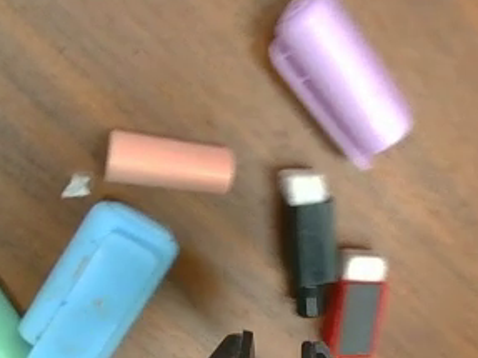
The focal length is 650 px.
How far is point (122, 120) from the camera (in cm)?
16.1
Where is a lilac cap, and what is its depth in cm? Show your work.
Position in the image: (323, 57)
Opposite edges: (288, 6), (385, 148)
Size in the image = √((385 − 288)² + (148 − 6)²) = 172 px
True size ≈ 4.0 cm
Depth = focal length × true size ÷ size in the image = 650 × 4.0 ÷ 172 = 15.1 cm
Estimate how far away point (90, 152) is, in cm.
16.1
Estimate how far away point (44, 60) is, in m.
0.152
